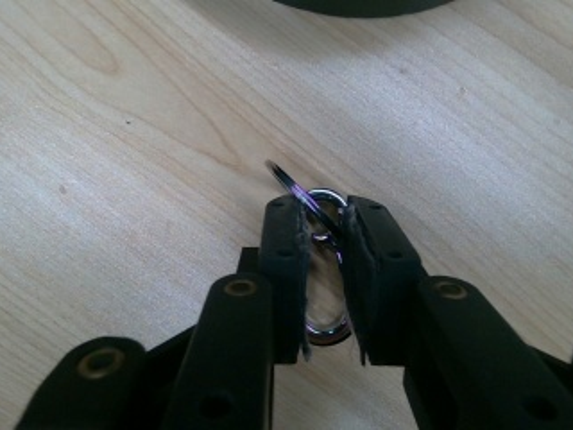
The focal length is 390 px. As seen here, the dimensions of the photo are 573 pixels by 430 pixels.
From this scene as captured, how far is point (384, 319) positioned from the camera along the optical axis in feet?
0.259

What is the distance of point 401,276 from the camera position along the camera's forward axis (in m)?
0.076

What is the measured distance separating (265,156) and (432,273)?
2.56 inches

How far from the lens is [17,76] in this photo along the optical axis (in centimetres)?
12.1

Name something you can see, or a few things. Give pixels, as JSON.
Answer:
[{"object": "metal key ring", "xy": [317, 210]}]

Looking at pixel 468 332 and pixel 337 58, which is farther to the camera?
pixel 337 58

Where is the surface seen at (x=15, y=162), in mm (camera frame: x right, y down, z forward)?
(-85, -17, 122)

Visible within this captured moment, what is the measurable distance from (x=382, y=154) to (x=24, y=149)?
0.370 ft

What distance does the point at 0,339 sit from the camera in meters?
0.122

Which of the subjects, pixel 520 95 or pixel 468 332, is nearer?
pixel 468 332

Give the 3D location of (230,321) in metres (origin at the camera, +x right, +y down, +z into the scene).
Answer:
(-0.009, 0.018, 0.065)

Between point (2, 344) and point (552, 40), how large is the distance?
201 mm

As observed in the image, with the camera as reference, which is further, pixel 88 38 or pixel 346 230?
pixel 88 38

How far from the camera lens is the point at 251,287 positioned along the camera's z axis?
74 millimetres

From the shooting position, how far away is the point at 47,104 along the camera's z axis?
12.2cm

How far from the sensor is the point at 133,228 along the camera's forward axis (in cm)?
12.3

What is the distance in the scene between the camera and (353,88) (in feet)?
0.404

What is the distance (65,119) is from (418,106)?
11.1cm
